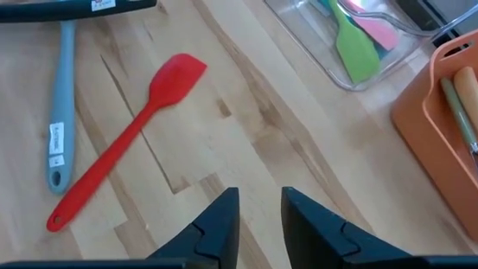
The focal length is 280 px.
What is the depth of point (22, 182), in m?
0.24
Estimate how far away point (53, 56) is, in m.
0.28
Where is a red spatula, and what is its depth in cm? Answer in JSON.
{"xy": [177, 76], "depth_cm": 28.6}
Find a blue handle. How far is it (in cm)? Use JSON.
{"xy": [62, 117], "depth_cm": 24.9}
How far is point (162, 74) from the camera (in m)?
0.29
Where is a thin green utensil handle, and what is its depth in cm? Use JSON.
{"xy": [466, 128], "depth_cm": 27.7}
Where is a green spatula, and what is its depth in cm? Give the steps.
Position in the image: (358, 53)
Endpoints: (336, 45), (364, 32)
Apparent size = √((364 - 336)² + (45 - 32)²) = 31 px
True size ≈ 3.3 cm
Distance from the camera = focal length · true size / apparent size = 280 · 3.3 / 31 = 29.8 cm
